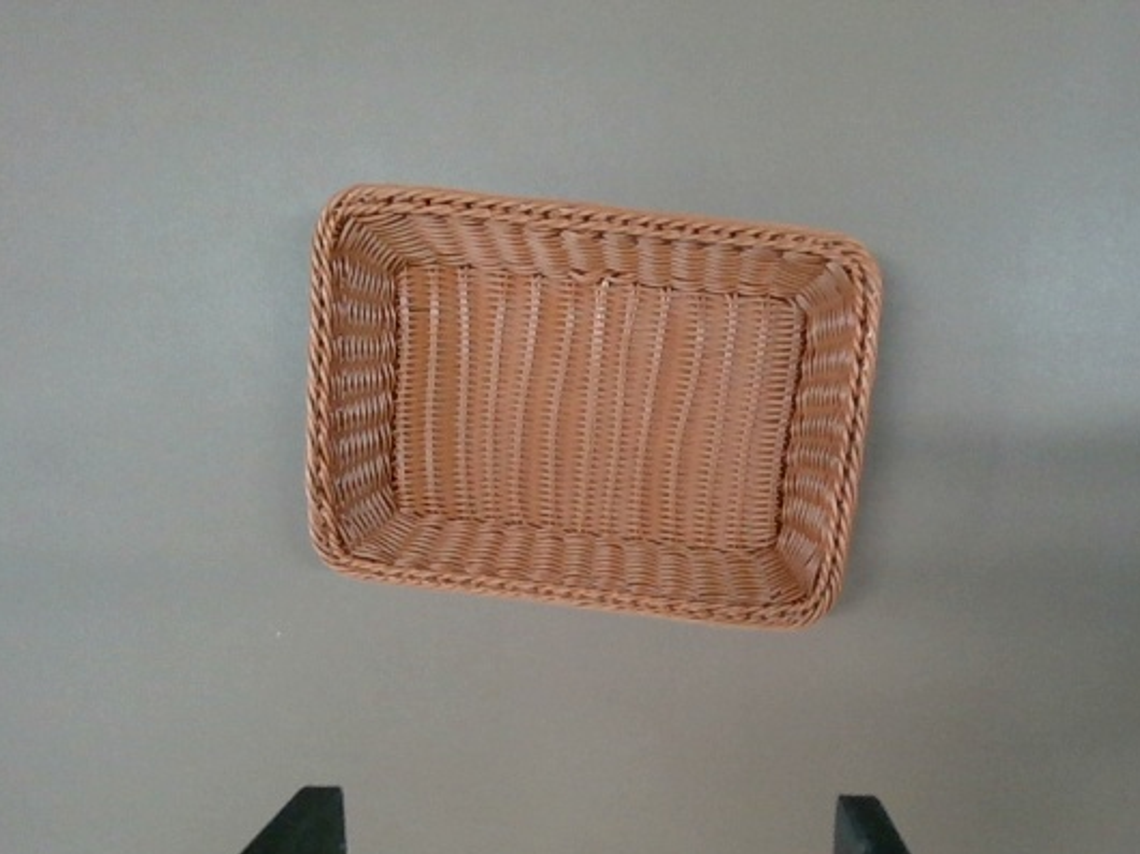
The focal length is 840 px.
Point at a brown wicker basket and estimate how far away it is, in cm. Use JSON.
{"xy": [581, 403], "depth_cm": 57.1}
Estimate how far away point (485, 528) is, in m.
0.59
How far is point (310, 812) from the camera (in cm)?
13.8
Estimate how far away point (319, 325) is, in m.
0.52
